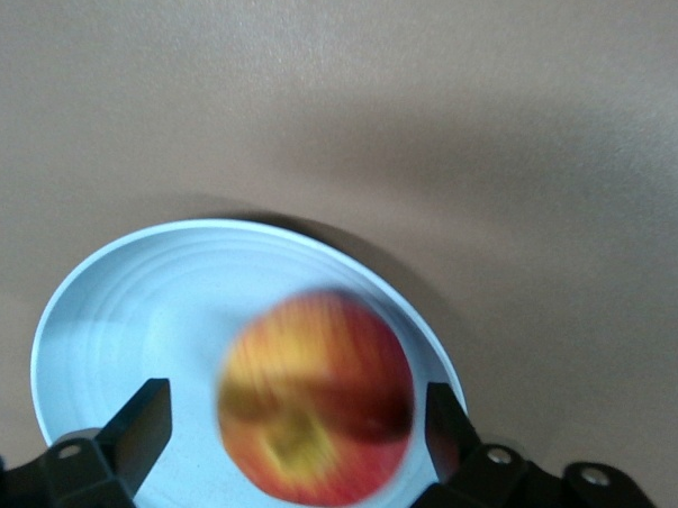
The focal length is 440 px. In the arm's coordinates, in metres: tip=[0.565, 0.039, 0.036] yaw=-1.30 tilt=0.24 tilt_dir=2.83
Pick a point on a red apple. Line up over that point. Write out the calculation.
Red apple: pixel (317, 413)
Spot straight below the gripper: (298, 407)
Gap right in the picture ≈ 0.010 m
Gap up in the picture ≈ 0.011 m
Picture right, in the arm's axes = (cos(yaw), sin(yaw)) = (cos(-1.30), sin(-1.30)) = (0.267, -0.964)
Picture up, in the arm's axes = (-sin(yaw), cos(yaw)) = (0.964, 0.267)
Move = gap right × picture right + gap up × picture up = 0.010 × (0.267, -0.964) + 0.011 × (0.964, 0.267) = (0.013, -0.007) m
Goal = tip + move = (0.565, 0.039) + (0.013, -0.007) = (0.578, 0.032) m
Distance to move = √(0.013² + (-0.007)²) = 0.015 m
Already lined up (within 0.02 m)? 0.015 < 0.02, so yes
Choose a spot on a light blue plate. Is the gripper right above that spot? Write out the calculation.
Light blue plate: pixel (133, 328)
Spot straight below the gripper: (298, 407)
Gap right in the picture ≈ -0.088 m
Gap up in the picture ≈ 0.009 m
Picture right, in the arm's axes = (cos(yaw), sin(yaw)) = (cos(-1.30), sin(-1.30)) = (0.267, -0.964)
Picture up, in the arm's axes = (-sin(yaw), cos(yaw)) = (0.964, 0.267)
Move = gap right × picture right + gap up × picture up = -0.088 × (0.267, -0.964) + 0.009 × (0.964, 0.267) = (-0.015, 0.087) m
Goal = tip + move = (0.565, 0.039) + (-0.015, 0.087) = (0.550, 0.126) m
Distance to move = √((-0.015)² + 0.087²) = 0.088 m
Lined up (within 0.02 m)? 0.088 ≥ 0.02, so no
